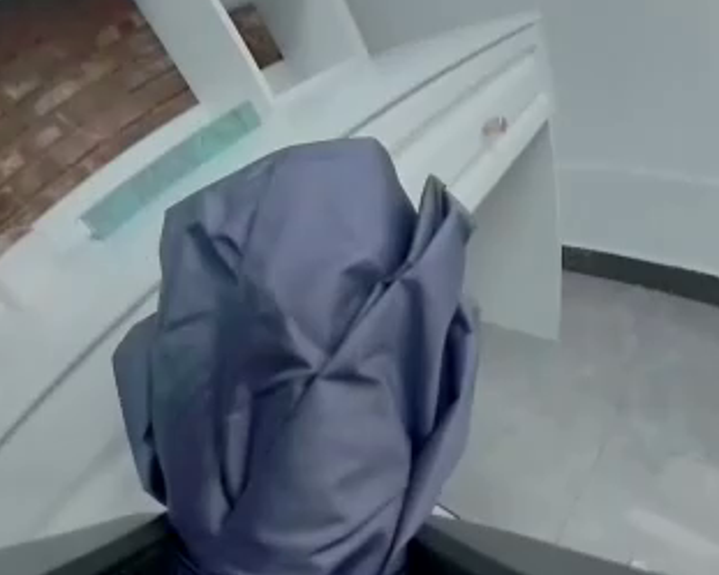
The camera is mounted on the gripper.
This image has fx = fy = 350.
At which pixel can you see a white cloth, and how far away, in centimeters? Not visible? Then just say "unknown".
unknown
Give me the depth of the point at (477, 255).
about 87.5 cm
Let me know the depth of the folded blue umbrella @ (299, 428). Not visible? Then just say "unknown".
about 6.4 cm
distance from camera to the point at (285, 490)?
about 6.0 cm
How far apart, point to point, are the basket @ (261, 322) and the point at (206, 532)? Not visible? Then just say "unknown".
unknown
